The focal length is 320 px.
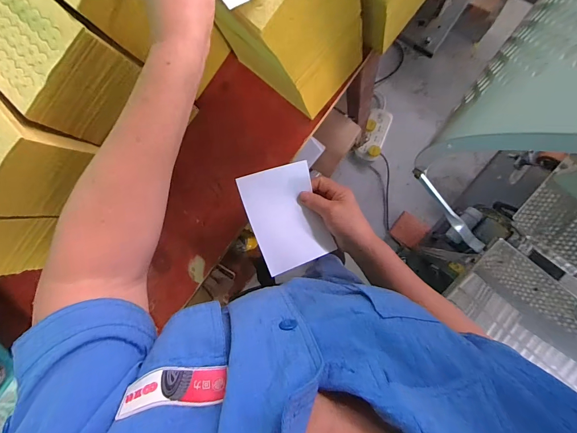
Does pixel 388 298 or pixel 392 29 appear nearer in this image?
pixel 388 298

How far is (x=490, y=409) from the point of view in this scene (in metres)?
0.214

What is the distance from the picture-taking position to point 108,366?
0.758ft

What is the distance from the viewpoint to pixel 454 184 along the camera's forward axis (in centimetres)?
135.5

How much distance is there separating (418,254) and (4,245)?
3.505 feet

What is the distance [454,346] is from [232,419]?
7.37 inches

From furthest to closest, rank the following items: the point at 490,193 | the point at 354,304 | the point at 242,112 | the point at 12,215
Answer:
the point at 490,193 → the point at 242,112 → the point at 12,215 → the point at 354,304

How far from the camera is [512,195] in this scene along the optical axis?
1048 millimetres

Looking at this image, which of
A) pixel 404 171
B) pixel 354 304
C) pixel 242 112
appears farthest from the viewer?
pixel 404 171

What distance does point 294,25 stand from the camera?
31.9 cm

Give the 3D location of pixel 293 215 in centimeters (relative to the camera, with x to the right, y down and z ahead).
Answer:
(0.8, -0.1, 48.6)

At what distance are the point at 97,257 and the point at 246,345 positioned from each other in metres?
0.148

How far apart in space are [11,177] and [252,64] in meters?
0.356

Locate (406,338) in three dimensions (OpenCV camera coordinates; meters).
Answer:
(0.097, 0.100, 0.262)

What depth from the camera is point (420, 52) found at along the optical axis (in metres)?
1.131

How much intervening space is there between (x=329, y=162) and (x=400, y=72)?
2.638ft

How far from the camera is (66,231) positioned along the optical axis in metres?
0.265

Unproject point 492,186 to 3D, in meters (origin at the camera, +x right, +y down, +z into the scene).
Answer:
(0.683, -0.100, 1.070)

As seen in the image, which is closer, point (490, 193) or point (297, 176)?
point (297, 176)

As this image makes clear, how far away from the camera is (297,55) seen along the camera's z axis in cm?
36.2

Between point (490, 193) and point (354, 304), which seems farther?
point (490, 193)

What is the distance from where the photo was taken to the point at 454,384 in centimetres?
22.6

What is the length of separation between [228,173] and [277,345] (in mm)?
338
